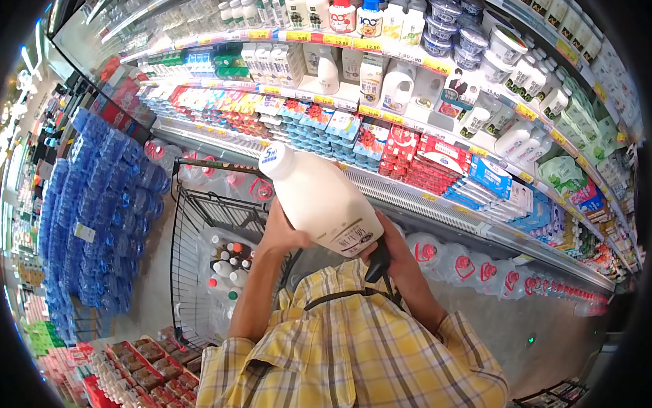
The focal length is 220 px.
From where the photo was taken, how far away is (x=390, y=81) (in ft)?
2.12

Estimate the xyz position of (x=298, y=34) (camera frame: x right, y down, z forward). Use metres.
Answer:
(-0.085, -0.539, 0.531)

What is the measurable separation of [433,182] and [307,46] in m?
0.83

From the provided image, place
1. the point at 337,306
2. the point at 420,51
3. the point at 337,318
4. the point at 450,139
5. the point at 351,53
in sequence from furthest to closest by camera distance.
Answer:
1. the point at 450,139
2. the point at 351,53
3. the point at 420,51
4. the point at 337,306
5. the point at 337,318

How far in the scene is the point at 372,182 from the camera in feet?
3.85

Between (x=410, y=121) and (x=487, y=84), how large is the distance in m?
0.38

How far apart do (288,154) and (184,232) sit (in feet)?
2.63

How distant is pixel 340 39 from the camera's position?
1.688 ft

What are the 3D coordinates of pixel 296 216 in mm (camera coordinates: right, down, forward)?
(-36, 16, 270)

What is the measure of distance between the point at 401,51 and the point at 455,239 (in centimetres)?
109.7

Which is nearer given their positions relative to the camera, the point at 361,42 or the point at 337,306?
the point at 337,306

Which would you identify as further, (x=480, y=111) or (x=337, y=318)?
(x=480, y=111)

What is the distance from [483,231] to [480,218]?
11.0cm

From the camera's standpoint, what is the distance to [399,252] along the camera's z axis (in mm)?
368

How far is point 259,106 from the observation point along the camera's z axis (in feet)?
3.06

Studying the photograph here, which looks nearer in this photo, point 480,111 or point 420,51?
point 420,51

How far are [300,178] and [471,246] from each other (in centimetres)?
128.2

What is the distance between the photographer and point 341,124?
2.846 ft

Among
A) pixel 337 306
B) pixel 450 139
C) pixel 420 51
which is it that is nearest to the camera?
pixel 337 306

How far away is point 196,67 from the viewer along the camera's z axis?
83.3cm

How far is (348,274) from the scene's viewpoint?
1.757ft

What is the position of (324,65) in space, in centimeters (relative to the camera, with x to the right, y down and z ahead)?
(-0.4, -50.9, 68.2)

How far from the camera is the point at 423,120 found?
772mm
